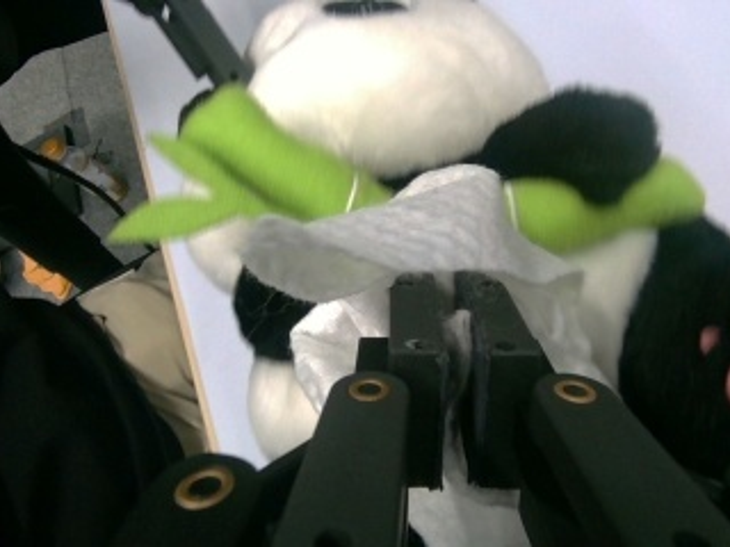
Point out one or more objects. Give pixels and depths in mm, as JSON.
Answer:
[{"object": "white wipe", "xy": [423, 233], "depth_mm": 102}]

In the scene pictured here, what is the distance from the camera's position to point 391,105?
139mm

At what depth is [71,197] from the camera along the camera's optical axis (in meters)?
1.23

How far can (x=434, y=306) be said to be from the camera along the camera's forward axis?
0.09 metres

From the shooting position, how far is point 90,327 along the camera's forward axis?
0.37 m

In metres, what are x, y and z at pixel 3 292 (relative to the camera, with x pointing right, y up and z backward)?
(-0.263, -0.014, -0.374)

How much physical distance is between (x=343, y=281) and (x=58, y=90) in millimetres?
1671

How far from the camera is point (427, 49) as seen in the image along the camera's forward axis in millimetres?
141

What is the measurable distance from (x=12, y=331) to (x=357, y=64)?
0.32m

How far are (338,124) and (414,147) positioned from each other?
22 millimetres

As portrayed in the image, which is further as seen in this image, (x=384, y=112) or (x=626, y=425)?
(x=384, y=112)

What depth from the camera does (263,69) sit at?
5.83 inches

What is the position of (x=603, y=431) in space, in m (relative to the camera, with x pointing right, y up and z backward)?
(0.029, -0.019, -0.059)

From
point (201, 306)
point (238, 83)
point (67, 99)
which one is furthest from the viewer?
point (67, 99)

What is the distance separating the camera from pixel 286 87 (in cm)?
14.1

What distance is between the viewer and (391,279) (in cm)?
10.3

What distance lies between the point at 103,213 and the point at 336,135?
1.24m

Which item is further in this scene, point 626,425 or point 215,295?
point 215,295
